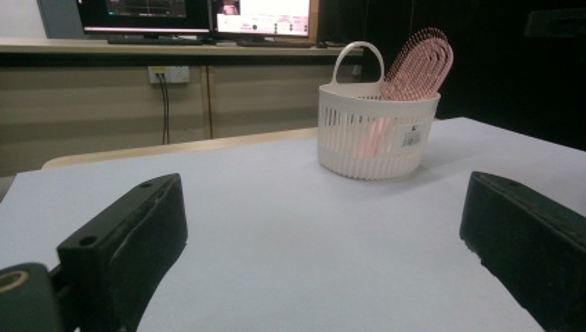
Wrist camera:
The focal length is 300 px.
Query: Of the point at 109,26 and the point at 382,155, which is a longer way from the camera?
Result: The point at 109,26
Query: what is distance of the point at 528,150 to the camera
Result: 492 millimeters
Query: please estimate depth for the point at 523,96
Result: 966 millimeters
Query: The point at 382,155 is how far from the point at 109,26?
Result: 1649 millimeters
Query: between the point at 456,122 and the point at 491,49 which is further from camera
Result: The point at 491,49
Query: Camera-to-point at 536,155 range?
Result: 473 millimeters
Query: Distance, the point at 491,49 to the point at 456,122?
Result: 647 millimeters
